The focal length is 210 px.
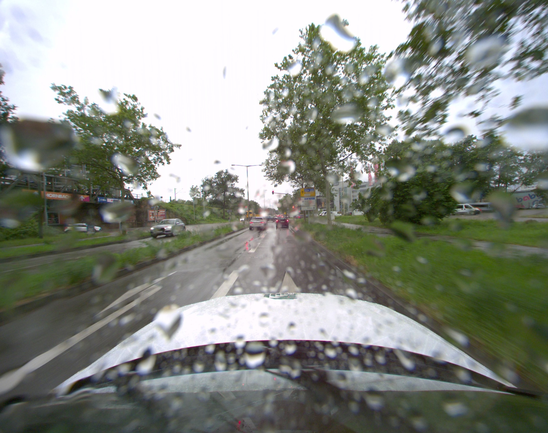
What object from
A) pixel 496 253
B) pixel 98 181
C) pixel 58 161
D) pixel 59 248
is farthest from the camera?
pixel 98 181

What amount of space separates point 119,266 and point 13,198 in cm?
3561

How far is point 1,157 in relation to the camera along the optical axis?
53.7ft

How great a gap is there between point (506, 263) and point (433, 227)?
43.4ft

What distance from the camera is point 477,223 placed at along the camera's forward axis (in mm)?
14950

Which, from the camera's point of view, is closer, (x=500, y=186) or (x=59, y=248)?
(x=59, y=248)

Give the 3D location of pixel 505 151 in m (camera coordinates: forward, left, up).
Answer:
(59.39, -65.87, 18.33)

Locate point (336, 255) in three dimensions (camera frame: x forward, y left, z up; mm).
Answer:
(6877, -1980, -1343)

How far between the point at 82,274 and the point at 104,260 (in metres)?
0.63

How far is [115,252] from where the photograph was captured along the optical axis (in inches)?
288

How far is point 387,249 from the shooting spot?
5.44 metres

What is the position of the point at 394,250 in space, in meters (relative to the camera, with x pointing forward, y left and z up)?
(5.37, -3.06, -0.91)

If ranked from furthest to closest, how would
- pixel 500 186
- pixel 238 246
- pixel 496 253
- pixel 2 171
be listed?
pixel 500 186 > pixel 2 171 > pixel 238 246 > pixel 496 253

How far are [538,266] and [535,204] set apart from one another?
10574 cm

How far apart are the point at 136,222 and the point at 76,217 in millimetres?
10211

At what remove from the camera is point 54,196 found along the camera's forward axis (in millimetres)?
30326

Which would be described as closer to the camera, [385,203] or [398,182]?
[398,182]

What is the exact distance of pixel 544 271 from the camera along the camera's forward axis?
12.8ft

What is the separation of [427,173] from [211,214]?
72.0 metres

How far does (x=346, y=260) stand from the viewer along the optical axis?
6.06 m

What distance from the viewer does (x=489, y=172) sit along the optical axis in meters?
57.7

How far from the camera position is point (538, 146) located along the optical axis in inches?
2397

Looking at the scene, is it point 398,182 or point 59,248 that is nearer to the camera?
point 59,248
